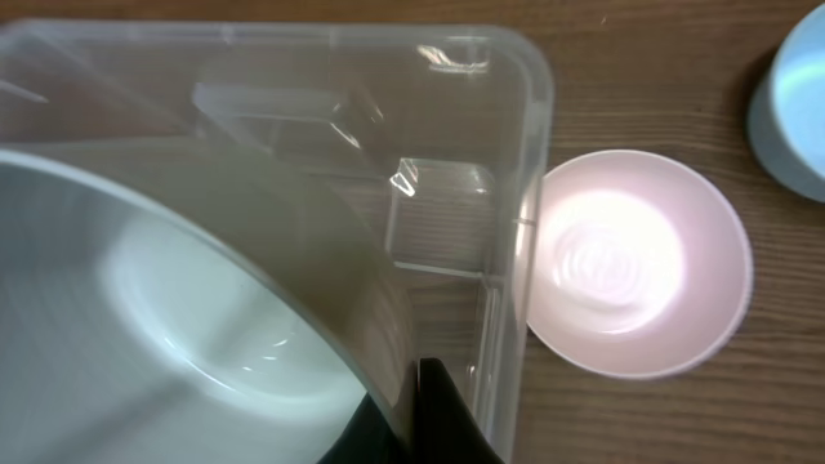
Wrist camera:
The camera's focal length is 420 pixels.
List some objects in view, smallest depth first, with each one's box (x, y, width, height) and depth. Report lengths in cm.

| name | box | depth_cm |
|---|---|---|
| clear plastic container | [0, 21, 553, 439] | 25.1 |
| light blue bowl | [748, 5, 77, 197] | 25.3 |
| pink bowl | [529, 150, 224, 229] | 25.4 |

